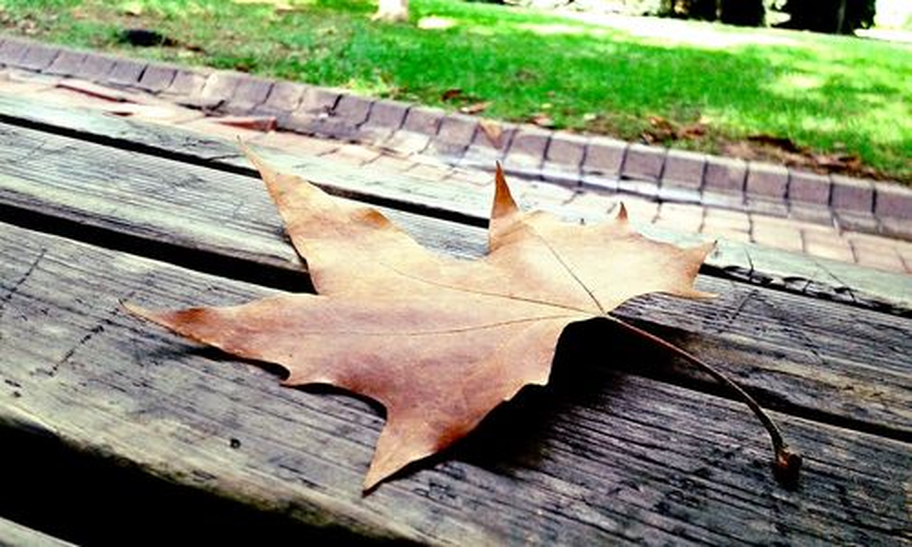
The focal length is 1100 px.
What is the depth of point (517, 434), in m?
0.301
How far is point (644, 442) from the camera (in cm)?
30.5
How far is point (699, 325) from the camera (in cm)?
36.9
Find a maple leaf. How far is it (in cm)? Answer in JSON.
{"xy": [433, 309], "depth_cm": 33.1}
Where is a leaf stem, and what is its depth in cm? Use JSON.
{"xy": [776, 436], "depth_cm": 29.4}
